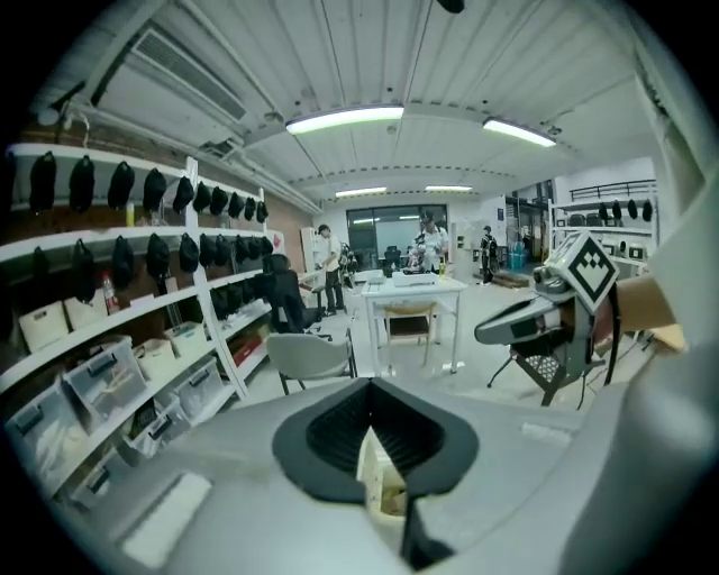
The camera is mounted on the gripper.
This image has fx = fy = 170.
Input: Please tell me whether the spot at pixel <392, 320> or the spot at pixel <417, 167> is farther from the camera.
Output: Looks like the spot at pixel <417, 167>.
Input: Next, the distance between the spot at pixel <275, 167> and the spot at pixel <392, 320>.
Output: The distance is about 3.31 m.
Input: Would the spot at pixel <254, 304> be more than 0.8 m from the camera in this shot?
Output: yep
Input: What's the range from the camera to the spot at pixel <275, 167>?
Output: The spot at pixel <275, 167> sits about 2.50 m away.
Input: Estimate the distance from the camera to the spot at pixel <309, 204>.
Output: Roughly 3.85 m from the viewpoint.
Input: For this image, determine the depth of the spot at pixel <434, 153>.
Output: Roughly 2.40 m from the viewpoint.
Input: From this vantage point, how far off is the spot at pixel <322, 308>?
Output: About 2.04 m from the camera.
